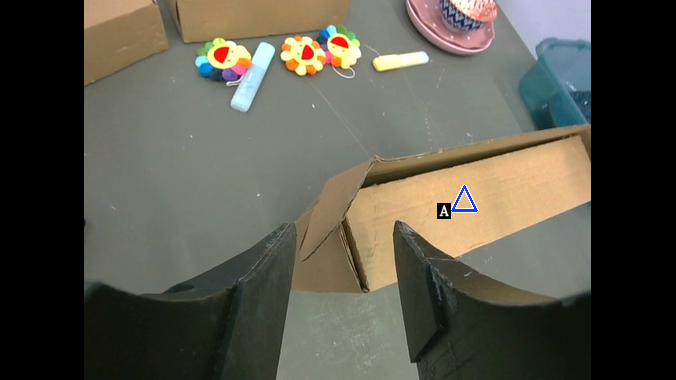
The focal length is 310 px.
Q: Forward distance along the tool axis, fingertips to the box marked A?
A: approx. 56 millimetres
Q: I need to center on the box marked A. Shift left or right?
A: right
